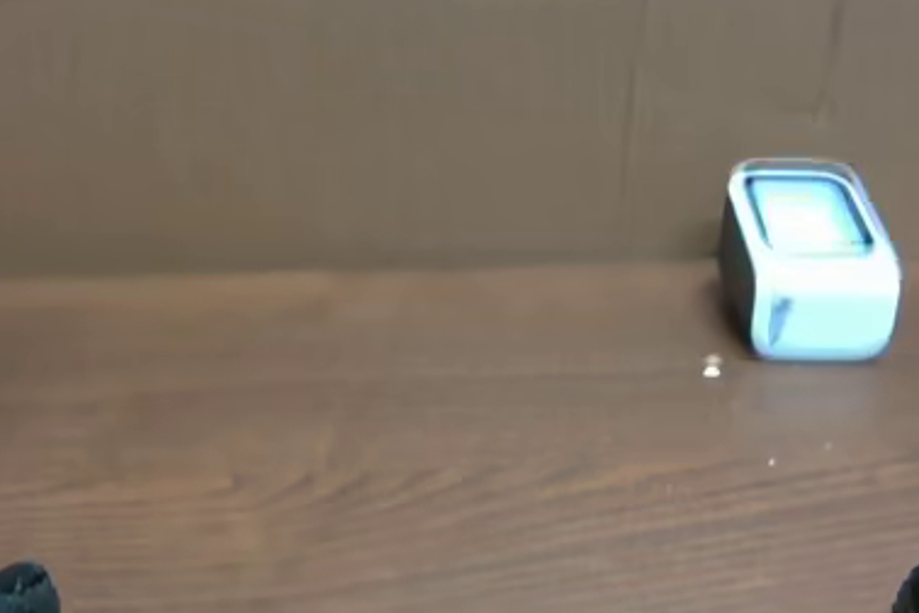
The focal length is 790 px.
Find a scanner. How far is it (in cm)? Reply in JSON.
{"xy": [810, 261], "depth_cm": 48.4}
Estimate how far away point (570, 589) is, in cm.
33.7
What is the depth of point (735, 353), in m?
0.511
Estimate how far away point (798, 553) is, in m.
0.354
